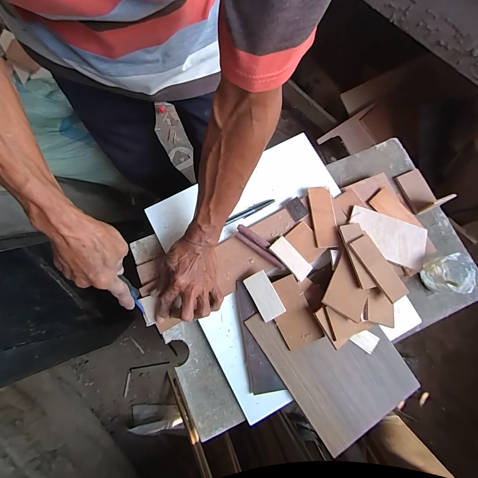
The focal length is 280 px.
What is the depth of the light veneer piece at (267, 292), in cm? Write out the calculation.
Endpoints: (252, 274), (276, 317)
True size ≈ 8.1 cm
Size in the image = √((276 - 252)² + (317 - 274)²) = 49 px
Distance from the camera = focal length · true size / size in the image = 280 · 8.1 / 49 = 46.3 cm
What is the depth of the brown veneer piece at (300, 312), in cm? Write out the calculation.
Endpoints: (276, 280), (307, 344)
True size ≈ 11.6 cm
Size in the image = √((307 - 276)² + (344 - 280)²) = 71 px
Distance from the camera = focal length · true size / size in the image = 280 · 11.6 / 71 = 45.7 cm
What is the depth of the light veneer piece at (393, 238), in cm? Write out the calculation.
Endpoints: (349, 222), (425, 249)
True size ≈ 14.1 cm
Size in the image = √((425 - 349)² + (249 - 222)²) = 81 px
Distance from the camera = focal length · true size / size in the image = 280 · 14.1 / 81 = 48.7 cm
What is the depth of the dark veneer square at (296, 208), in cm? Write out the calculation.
Endpoints: (289, 200), (303, 218)
True size ≈ 4.0 cm
Size in the image = √((303 - 289)² + (218 - 200)²) = 23 px
Distance from the camera = focal length · true size / size in the image = 280 · 4.0 / 23 = 48.7 cm
